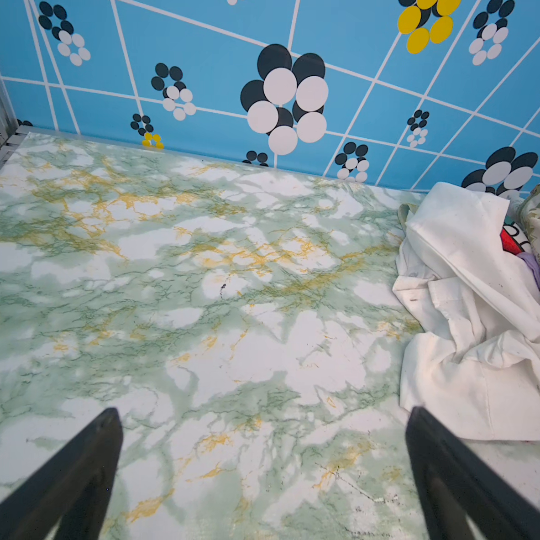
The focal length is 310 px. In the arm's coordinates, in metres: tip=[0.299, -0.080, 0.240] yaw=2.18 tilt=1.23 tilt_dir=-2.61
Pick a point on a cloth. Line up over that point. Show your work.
Cloth: pixel (494, 366)
Spot straight below the gripper: (196, 509)
Error right in the picture ≈ 0.328 m
Error up in the picture ≈ 0.122 m
Picture right, in the arm's axes = (cos(yaw), sin(yaw)) = (cos(2.18), sin(2.18)) = (-0.572, 0.820)
Picture up, in the arm's axes = (-sin(yaw), cos(yaw)) = (-0.820, -0.572)
Move = error right × picture right + error up × picture up = 0.328 × (-0.572, 0.820) + 0.122 × (-0.820, -0.572) = (-0.288, 0.199) m
New position = tip + move = (0.299, -0.080) + (-0.288, 0.199) = (0.011, 0.119) m
Length of the move = √((-0.288)² + 0.199²) = 0.350 m
Lined up already (within 0.02 m)? 0.350 ≥ 0.02, so no
